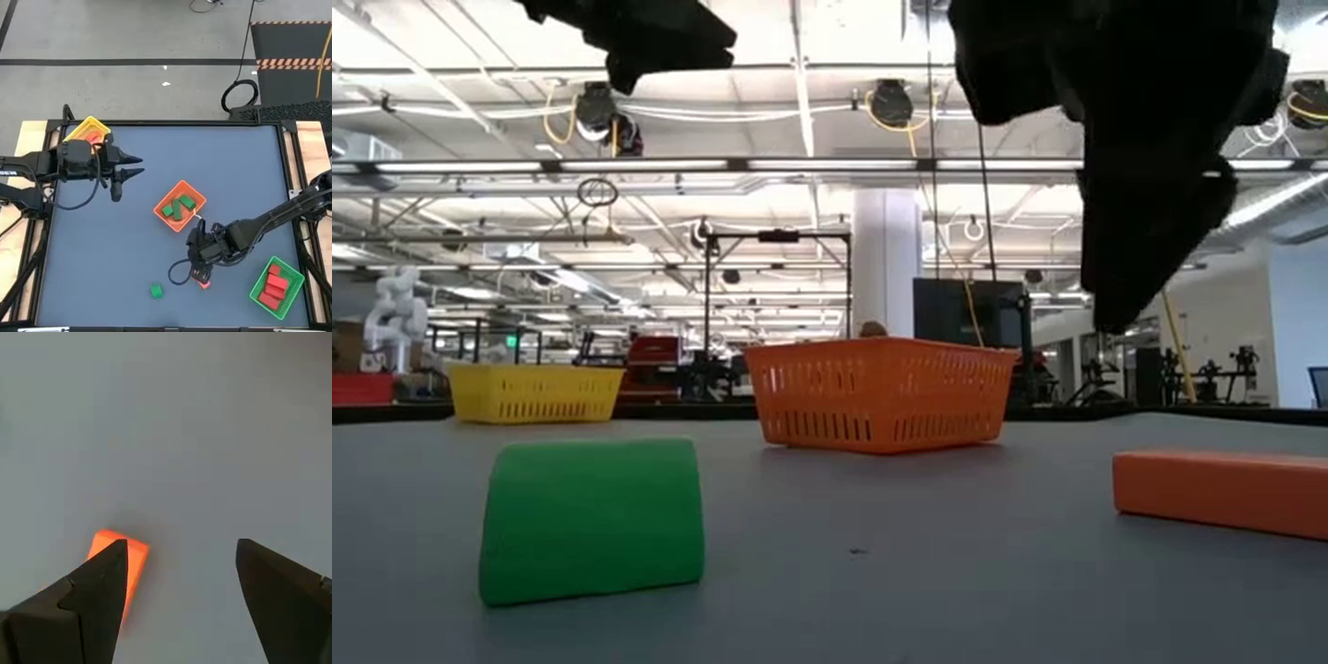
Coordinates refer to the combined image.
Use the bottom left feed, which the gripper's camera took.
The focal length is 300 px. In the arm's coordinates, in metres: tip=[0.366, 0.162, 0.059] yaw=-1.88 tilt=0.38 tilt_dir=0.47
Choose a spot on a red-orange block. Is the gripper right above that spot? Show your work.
Red-orange block: at (136, 563)
Going straight down, the gripper lands at: (198, 526)
Error right in the image ≈ -0.032 m
Error up in the image ≈ -0.019 m
Image right, in the arm's axes = (cos(yaw), sin(yaw)) = (cos(-1.88), sin(-1.88)) = (-0.304, -0.953)
Image up, in the arm's axes = (-sin(yaw), cos(yaw)) = (0.953, -0.304)
Move = error right · image right + error up · image up = -0.032 · (-0.304, -0.953) + (-0.019) · (0.953, -0.304) = (-0.008, 0.036) m
New position = tip + move = (0.366, 0.162) + (-0.008, 0.036) = (0.358, 0.198) m
Distance to move = √((-0.008)² + 0.036²) = 0.037 m
Lined up (within 0.02 m)? 0.037 ≥ 0.02, so no
